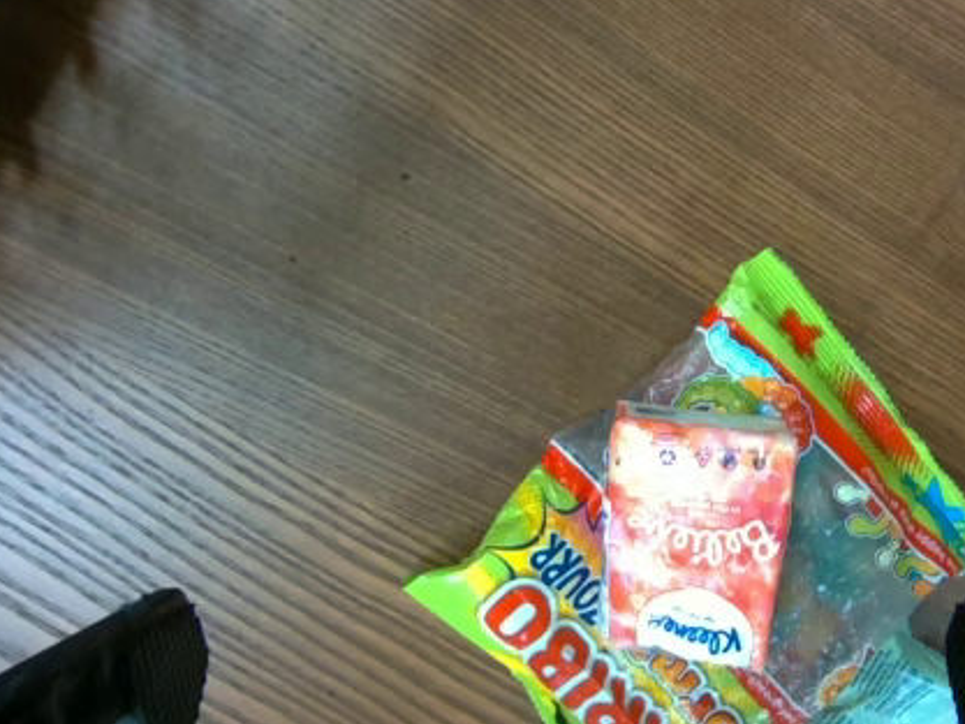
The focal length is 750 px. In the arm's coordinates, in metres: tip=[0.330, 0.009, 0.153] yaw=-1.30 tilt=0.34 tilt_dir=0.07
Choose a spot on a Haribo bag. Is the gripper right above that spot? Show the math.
Haribo bag: at (653, 713)
Spot straight below the gripper: (544, 401)
Gap right in the image ≈ 0.036 m
Gap up in the image ≈ -0.100 m
Image right, in the arm's axes = (cos(yaw), sin(yaw)) = (cos(-1.30), sin(-1.30)) = (0.267, -0.964)
Image up, in the arm's axes = (-sin(yaw), cos(yaw)) = (0.964, 0.267)
Move = gap right · image right + gap up · image up = 0.036 · (0.267, -0.964) + (-0.100) · (0.964, 0.267) = (-0.087, -0.061) m
New position = tip + move = (0.330, 0.009) + (-0.087, -0.061) = (0.243, -0.052) m
Length of the move = √((-0.087)² + (-0.061)²) = 0.106 m
Lined up (within 0.02 m)? 0.106 ≥ 0.02, so no
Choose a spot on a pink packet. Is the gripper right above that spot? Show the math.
Pink packet: at (700, 463)
Spot straight below the gripper: (544, 401)
Gap right in the image ≈ 0.042 m
Gap up in the image ≈ -0.007 m
Image right, in the arm's axes = (cos(yaw), sin(yaw)) = (cos(-1.30), sin(-1.30)) = (0.267, -0.964)
Image up, in the arm's axes = (-sin(yaw), cos(yaw)) = (0.964, 0.267)
Move = gap right · image right + gap up · image up = 0.042 · (0.267, -0.964) + (-0.007) · (0.964, 0.267) = (0.004, -0.042) m
New position = tip + move = (0.330, 0.009) + (0.004, -0.042) = (0.334, -0.033) m
Length of the move = √(0.004² + (-0.042)²) = 0.042 m
Lined up (within 0.02 m)? 0.042 ≥ 0.02, so no
